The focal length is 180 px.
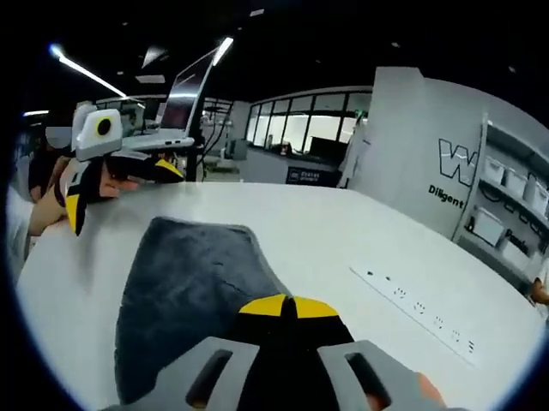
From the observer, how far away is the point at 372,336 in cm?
14.6

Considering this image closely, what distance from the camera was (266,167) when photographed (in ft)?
8.040

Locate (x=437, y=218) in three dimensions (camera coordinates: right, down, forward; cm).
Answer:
(191.8, 5.8, 169.7)

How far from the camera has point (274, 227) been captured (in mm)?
342

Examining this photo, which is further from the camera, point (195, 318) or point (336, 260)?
point (336, 260)

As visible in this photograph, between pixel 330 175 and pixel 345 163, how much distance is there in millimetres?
259

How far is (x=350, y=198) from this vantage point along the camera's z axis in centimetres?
73.0

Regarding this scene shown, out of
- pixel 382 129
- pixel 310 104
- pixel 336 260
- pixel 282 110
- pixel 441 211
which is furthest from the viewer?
pixel 282 110

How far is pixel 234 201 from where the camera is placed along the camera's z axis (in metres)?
0.423

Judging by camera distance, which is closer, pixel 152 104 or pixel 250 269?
pixel 250 269

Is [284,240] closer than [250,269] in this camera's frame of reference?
No

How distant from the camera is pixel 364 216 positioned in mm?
542

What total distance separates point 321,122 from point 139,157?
4.234 meters

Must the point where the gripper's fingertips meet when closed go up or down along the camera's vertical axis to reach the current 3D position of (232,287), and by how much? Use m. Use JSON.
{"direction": "down", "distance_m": 0.024}

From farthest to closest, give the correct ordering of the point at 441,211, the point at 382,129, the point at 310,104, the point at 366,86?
the point at 310,104 → the point at 366,86 → the point at 382,129 → the point at 441,211

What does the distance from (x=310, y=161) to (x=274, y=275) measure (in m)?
2.141

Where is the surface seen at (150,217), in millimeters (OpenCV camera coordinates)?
(-246, 5, 266)

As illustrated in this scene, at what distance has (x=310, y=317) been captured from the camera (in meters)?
0.080

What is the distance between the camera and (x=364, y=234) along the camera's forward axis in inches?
16.00

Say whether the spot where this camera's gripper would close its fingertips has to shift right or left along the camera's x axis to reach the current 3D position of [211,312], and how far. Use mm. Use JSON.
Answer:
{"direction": "left", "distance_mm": 80}

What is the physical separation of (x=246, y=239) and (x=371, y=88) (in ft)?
12.170

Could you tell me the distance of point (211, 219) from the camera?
316mm

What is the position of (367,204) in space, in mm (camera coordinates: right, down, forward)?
(345, -42, 705)

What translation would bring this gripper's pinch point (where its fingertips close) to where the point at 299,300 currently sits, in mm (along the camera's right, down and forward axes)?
(-2, -4, -28)

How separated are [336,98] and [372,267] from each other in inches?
162.29

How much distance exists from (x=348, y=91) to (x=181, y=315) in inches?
162.90

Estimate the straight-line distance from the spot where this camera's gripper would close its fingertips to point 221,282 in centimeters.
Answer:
9.9
